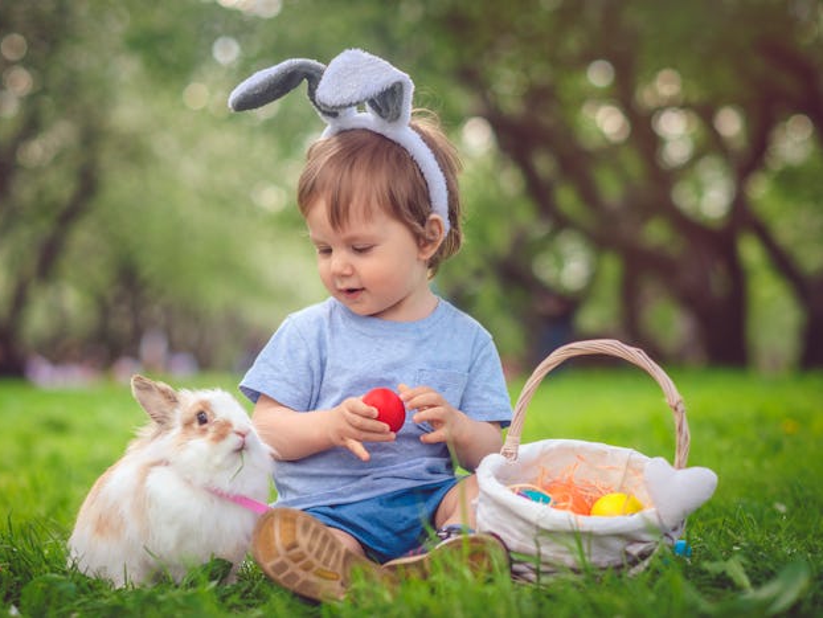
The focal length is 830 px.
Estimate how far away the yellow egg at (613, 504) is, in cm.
248.4
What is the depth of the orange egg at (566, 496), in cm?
259.8
